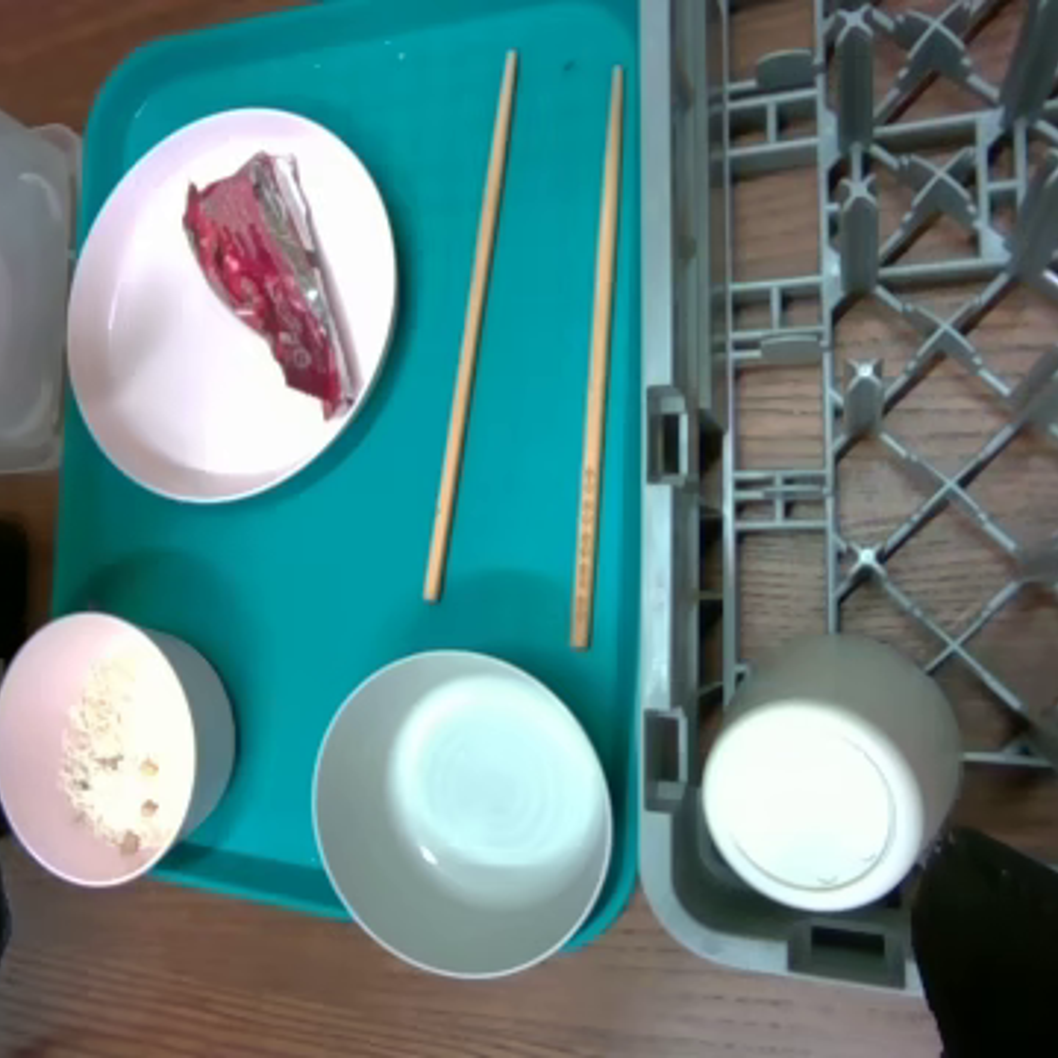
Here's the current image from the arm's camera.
Query: If this image were projected onto a see-through screen, is the small white plate @ <201, 424> on the left or right for viewers behind the screen?
Result: right
Query: With the camera held level facing north, which way from centre lies the small white plate @ <201, 424>, west or east?
Result: west
